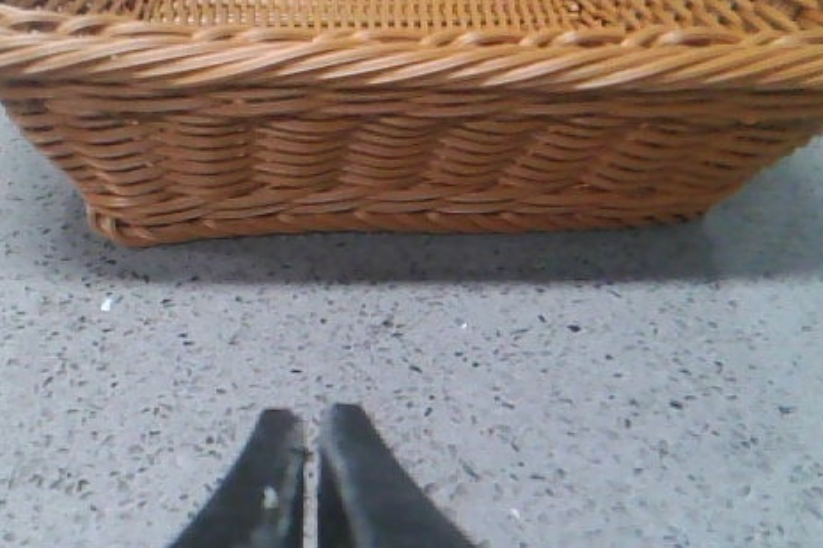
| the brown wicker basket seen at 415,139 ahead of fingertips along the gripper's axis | 10 cm. |
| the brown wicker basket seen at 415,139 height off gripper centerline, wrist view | Up by 3 cm. |
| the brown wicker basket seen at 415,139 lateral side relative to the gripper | Right. |
